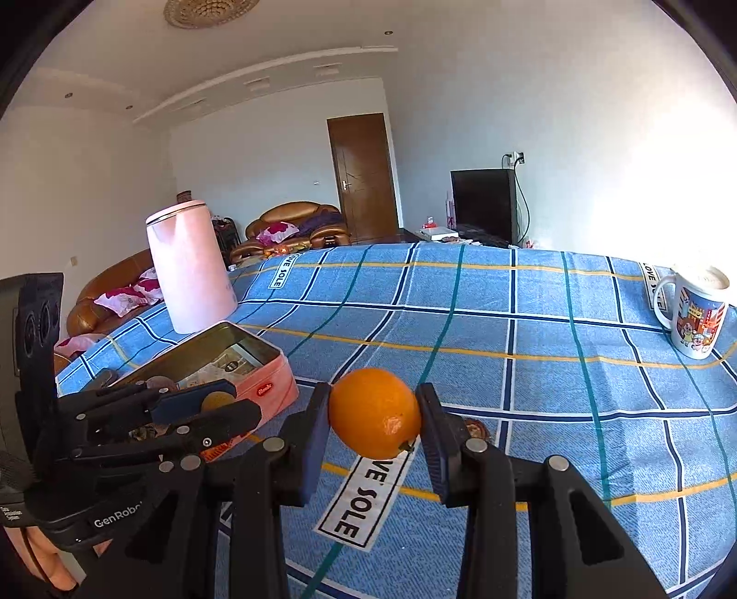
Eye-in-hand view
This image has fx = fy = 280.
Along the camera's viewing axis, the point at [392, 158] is 157.3 inches out.
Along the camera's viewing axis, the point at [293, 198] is 154.5 inches out.
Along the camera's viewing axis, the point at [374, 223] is 173.5 inches out.
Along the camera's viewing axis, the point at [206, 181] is 138.3 inches out.
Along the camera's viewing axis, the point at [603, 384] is 7.3 inches out.
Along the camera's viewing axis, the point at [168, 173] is 124.9 inches out.
